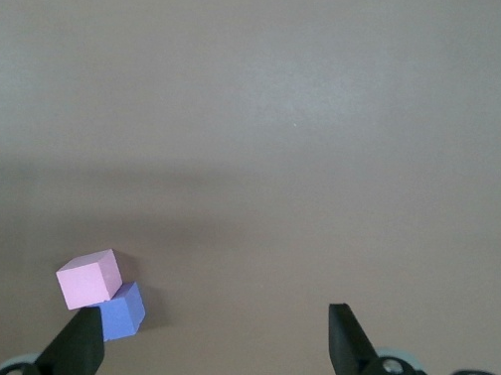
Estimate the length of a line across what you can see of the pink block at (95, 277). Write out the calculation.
Physical size ≈ 8.1 cm
Edge pixels: (61, 287), (118, 271)
Apparent size = √((118 − 61)² + (287 − 271)²) = 59 px
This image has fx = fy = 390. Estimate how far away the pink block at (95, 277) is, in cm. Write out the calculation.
Depth = focal length × physical size / apparent size = 390 × 8.1 / 59 = 53.5 cm
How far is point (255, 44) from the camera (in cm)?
55.9
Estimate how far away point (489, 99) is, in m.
0.569
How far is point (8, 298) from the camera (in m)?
0.609
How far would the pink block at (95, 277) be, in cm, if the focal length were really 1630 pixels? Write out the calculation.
Depth = focal length × physical size / apparent size = 1630 × 8.1 / 59 = 223.8 cm
